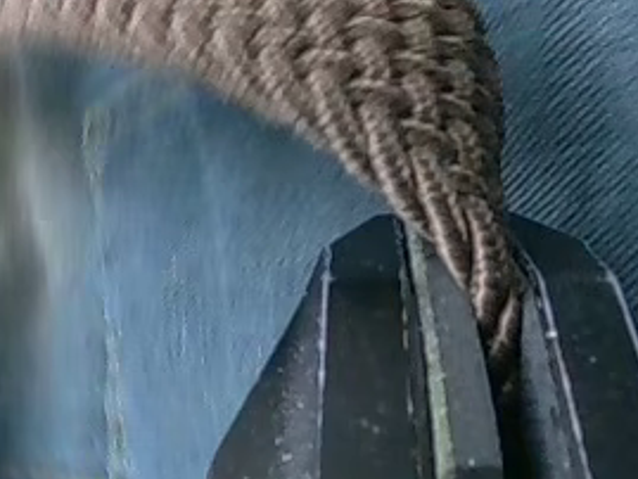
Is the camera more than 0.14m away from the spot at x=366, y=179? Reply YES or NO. NO
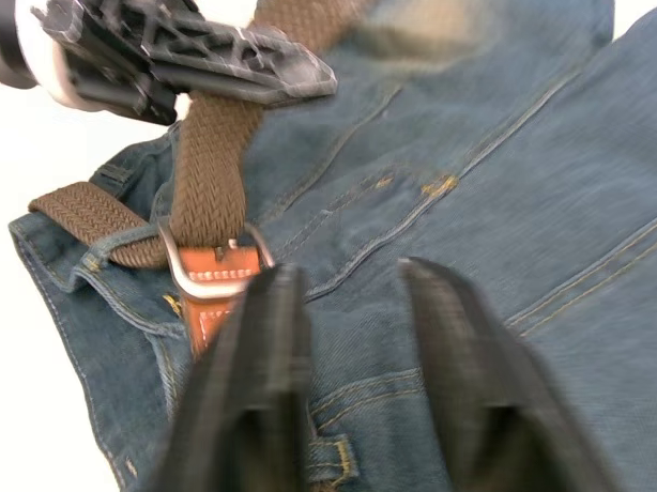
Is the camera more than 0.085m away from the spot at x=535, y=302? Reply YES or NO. YES
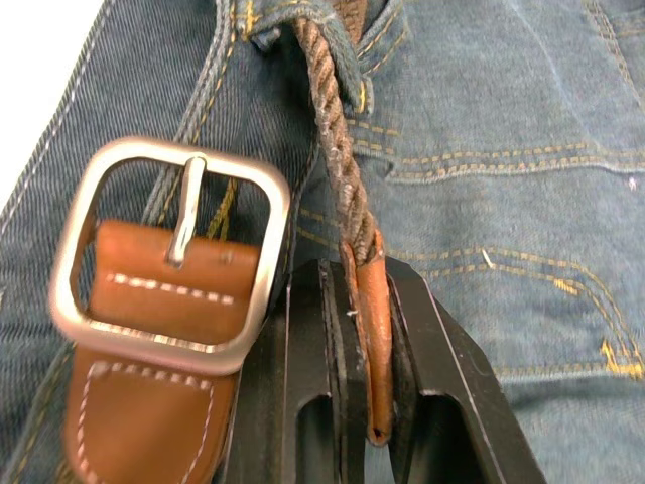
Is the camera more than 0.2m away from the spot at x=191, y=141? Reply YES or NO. NO
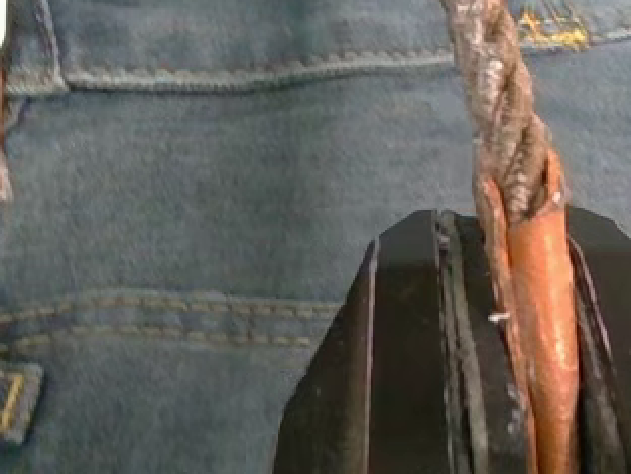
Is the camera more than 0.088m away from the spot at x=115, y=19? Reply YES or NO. YES
